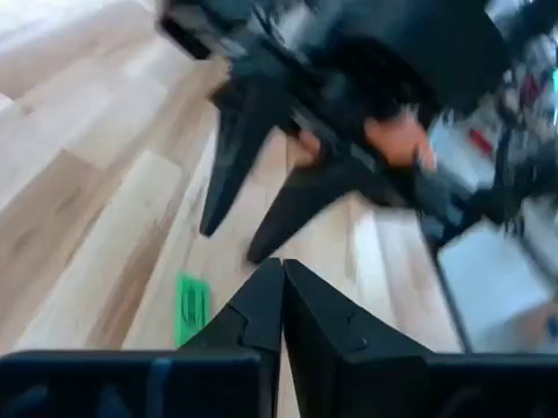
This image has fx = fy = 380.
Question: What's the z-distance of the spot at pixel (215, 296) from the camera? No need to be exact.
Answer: 240 millimeters.

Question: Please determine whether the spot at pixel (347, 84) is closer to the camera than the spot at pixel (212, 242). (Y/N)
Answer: Y.

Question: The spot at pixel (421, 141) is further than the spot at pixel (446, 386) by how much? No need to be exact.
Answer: 166 millimeters.

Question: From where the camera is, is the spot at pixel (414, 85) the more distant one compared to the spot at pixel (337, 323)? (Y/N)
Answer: Y.

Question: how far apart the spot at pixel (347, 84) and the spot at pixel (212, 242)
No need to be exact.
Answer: 146 millimeters.

